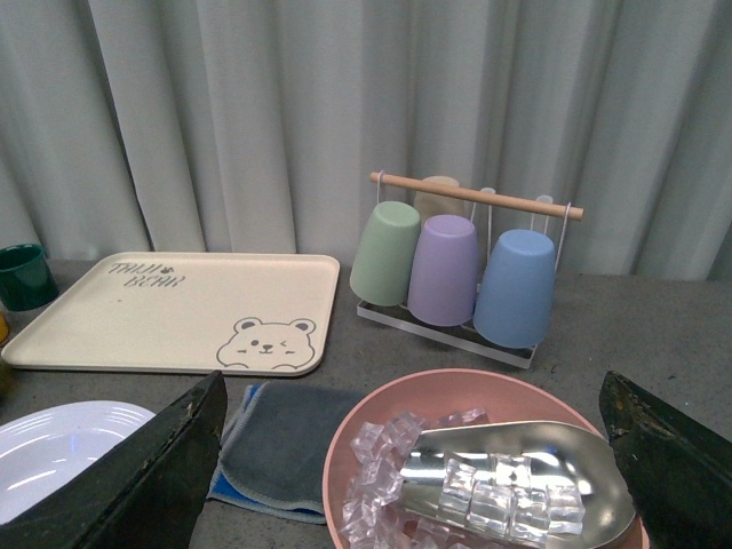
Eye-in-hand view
From where the picture was taken, the metal scoop @ (503, 476) is about twelve inches away.
From the lens, point (414, 474) is about twelve inches away.
The actual distance between the metal scoop @ (503, 476) and point (367, 237) is close to twelve inches.
